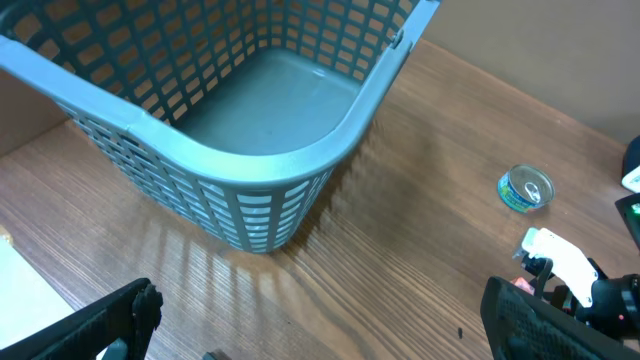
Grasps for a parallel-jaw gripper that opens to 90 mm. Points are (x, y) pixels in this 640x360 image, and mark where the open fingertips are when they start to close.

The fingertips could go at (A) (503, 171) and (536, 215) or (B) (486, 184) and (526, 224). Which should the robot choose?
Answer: A

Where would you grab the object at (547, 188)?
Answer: [[500, 171], [543, 212]]

